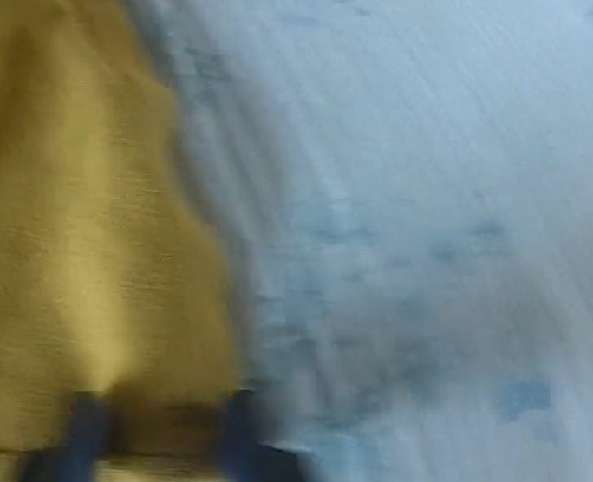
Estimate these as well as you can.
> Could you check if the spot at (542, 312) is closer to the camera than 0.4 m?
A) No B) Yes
B
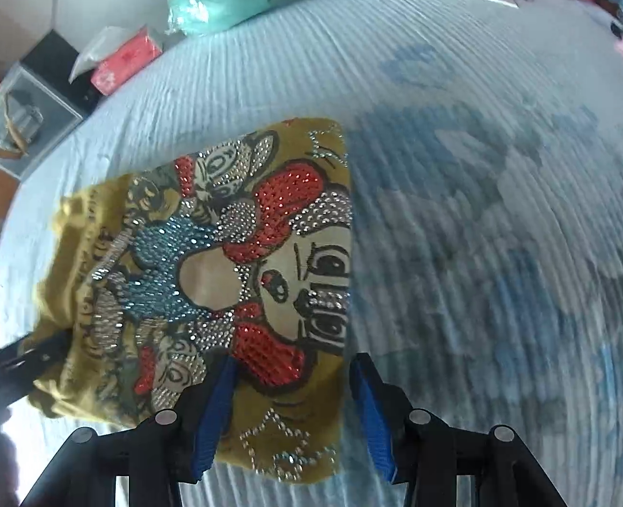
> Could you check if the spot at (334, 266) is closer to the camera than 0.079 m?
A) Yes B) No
B
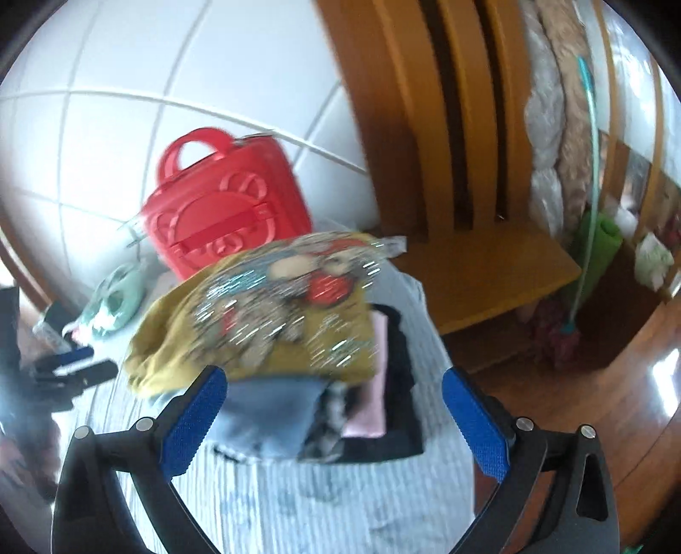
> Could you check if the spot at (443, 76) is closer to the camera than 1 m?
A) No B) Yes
B
